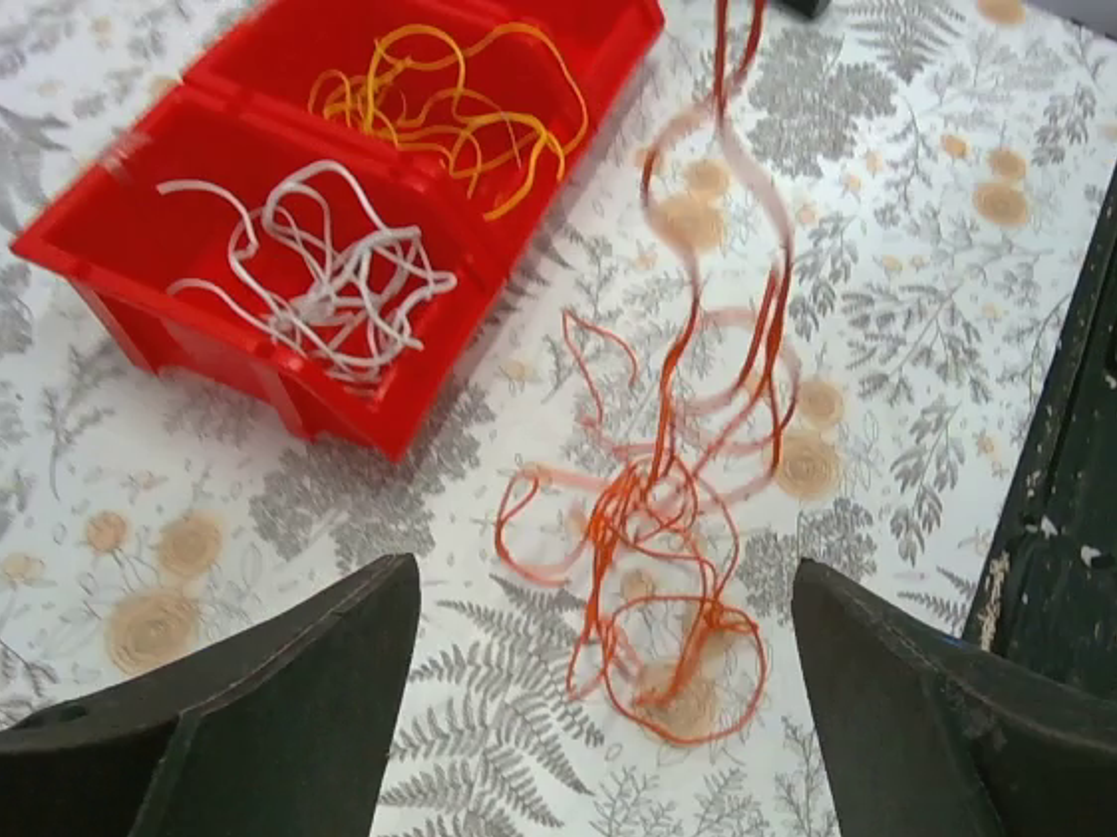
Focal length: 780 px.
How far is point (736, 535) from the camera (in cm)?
39.9
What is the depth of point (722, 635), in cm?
37.7
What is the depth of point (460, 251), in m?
0.389
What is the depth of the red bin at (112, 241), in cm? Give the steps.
True size ≈ 18.4 cm
Opposite edges: (198, 61), (521, 257)
Size in the image = √((521 - 198)² + (257 - 61)²) = 378 px
Depth = focal length · true size / size in the image = 780 · 18.4 / 378 = 38.0 cm
